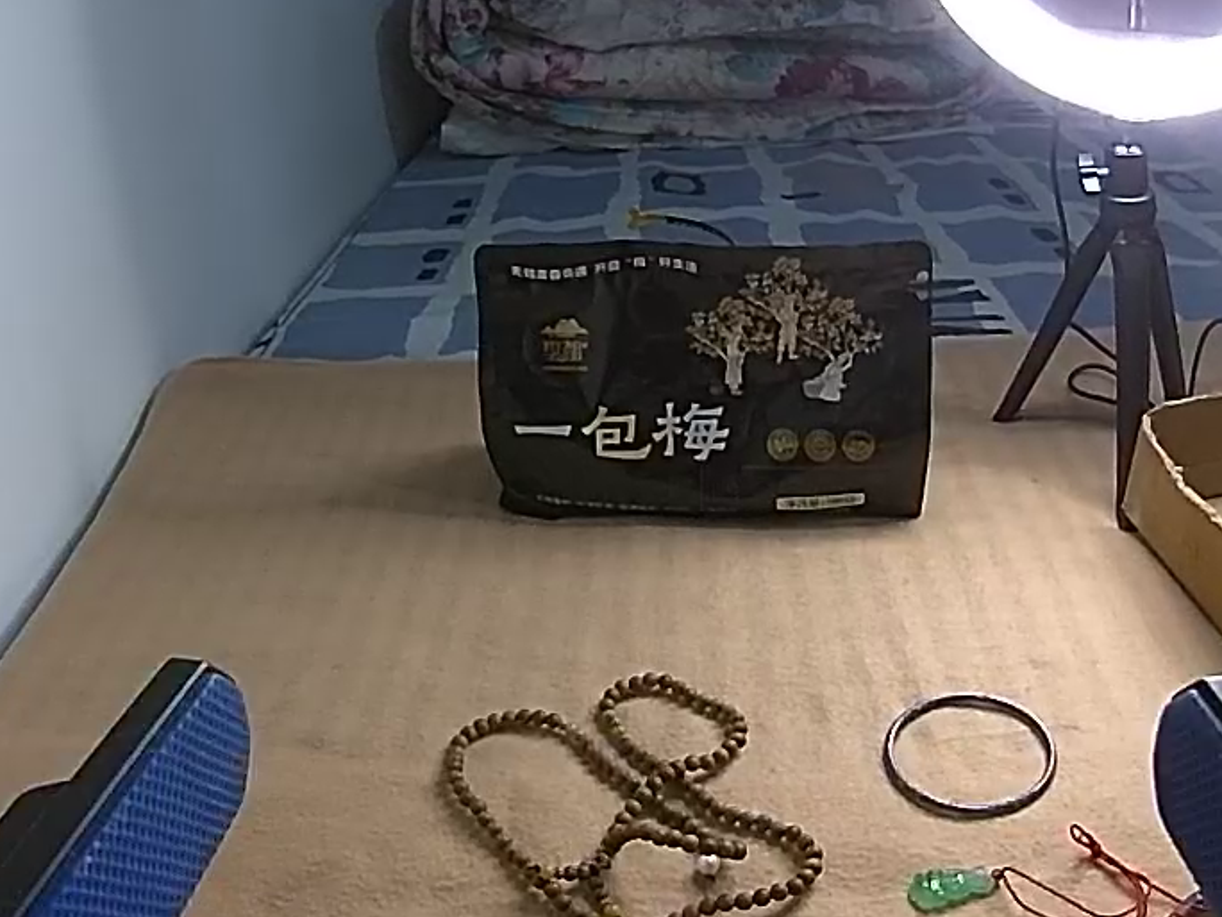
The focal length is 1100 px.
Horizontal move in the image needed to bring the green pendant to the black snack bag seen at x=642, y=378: left.
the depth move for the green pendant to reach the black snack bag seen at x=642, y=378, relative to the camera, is farther
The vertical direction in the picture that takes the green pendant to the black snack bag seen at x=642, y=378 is up.
